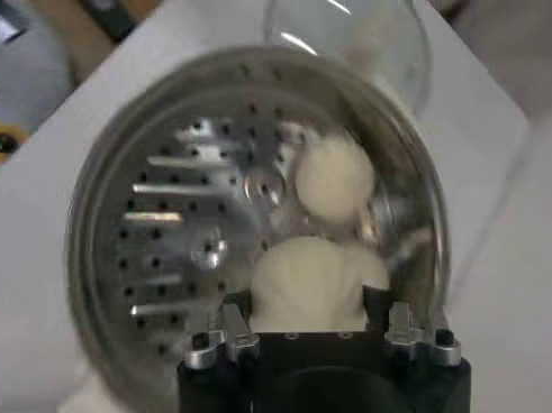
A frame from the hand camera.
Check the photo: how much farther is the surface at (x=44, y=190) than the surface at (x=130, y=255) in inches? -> 4.6 in.
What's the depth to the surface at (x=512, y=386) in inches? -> 17.2 in.
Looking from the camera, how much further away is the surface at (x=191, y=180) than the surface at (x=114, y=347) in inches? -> 1.7 in.
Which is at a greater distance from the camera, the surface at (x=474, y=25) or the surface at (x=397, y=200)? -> The surface at (x=474, y=25).
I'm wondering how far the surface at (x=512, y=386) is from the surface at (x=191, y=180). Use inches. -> 17.8 in.
